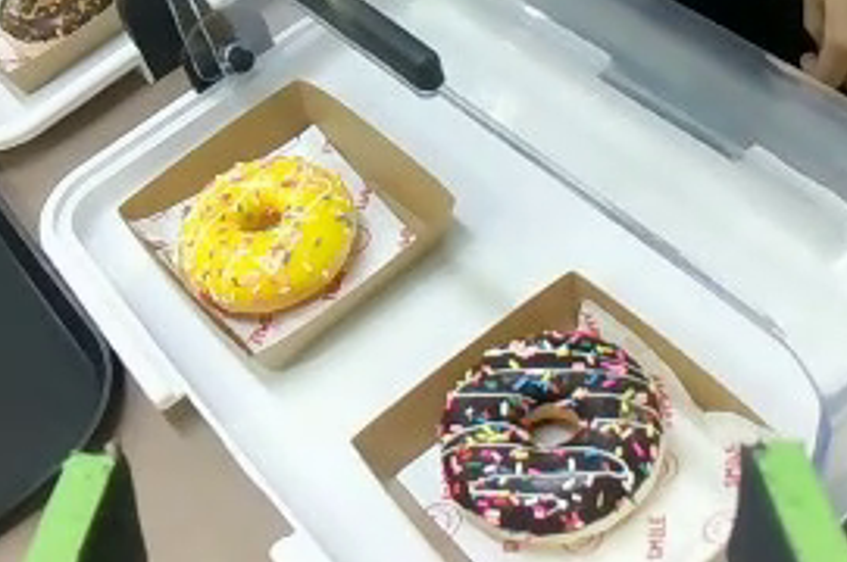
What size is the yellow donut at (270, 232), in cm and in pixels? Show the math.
Actual span: about 9.1 cm
Edges: (185, 276), (348, 195)
Apparent span = sqrt((348 - 185)^2 + (276 - 195)^2) = 182 px
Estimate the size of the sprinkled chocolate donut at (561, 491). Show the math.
Actual span: about 8.9 cm
Edges: (442, 437), (661, 437)
Apparent span = 661 - 442 = 219 px
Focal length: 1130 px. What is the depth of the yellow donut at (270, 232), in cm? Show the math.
Depth = focal length * actual span / apparent span = 1130 * 9.1 / 182 = 56.5 cm
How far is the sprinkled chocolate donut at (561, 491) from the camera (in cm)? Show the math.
Depth = focal length * actual span / apparent span = 1130 * 8.9 / 219 = 45.9 cm
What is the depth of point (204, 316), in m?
0.563
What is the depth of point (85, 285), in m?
0.576
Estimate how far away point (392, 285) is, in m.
0.554
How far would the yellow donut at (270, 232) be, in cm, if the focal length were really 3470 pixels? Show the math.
Depth = focal length * actual span / apparent span = 3470 * 9.1 / 182 = 173.5 cm
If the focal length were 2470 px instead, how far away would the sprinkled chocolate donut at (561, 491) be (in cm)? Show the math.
Depth = focal length * actual span / apparent span = 2470 * 8.9 / 219 = 100.4 cm
